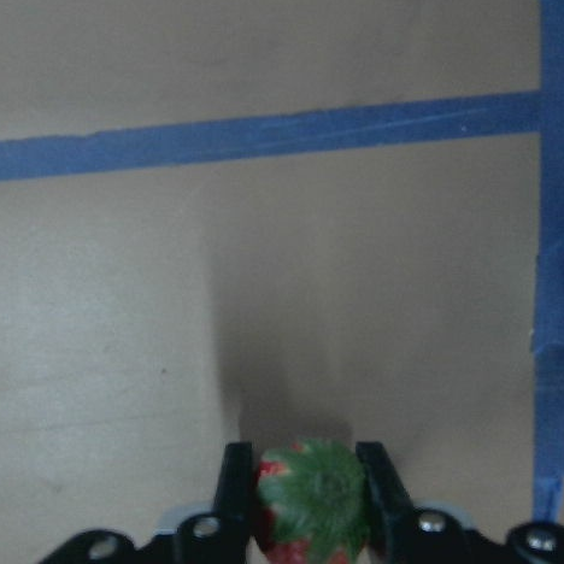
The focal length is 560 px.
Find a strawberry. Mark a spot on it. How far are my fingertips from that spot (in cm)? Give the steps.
Where the fingertips would meet: pixel (303, 478), depth ~ 16.0 cm
Strawberry: pixel (311, 485), depth ~ 13.2 cm
Ahead = object depth - fingertip depth = 13.2 - 16.0 = -2.8 cm
Right of the fingertips ~ 0.0 cm
Down from the fingertips ~ -0.8 cm
Straight-line distance = sqrt(ahead**2 + right**2 + down**2) = sqrt((-2.8)**2 + 0.0**2 + (-0.8)**2) = 2.9 cm
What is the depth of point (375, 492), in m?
0.132
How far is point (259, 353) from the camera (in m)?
0.153
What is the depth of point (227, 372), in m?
0.154
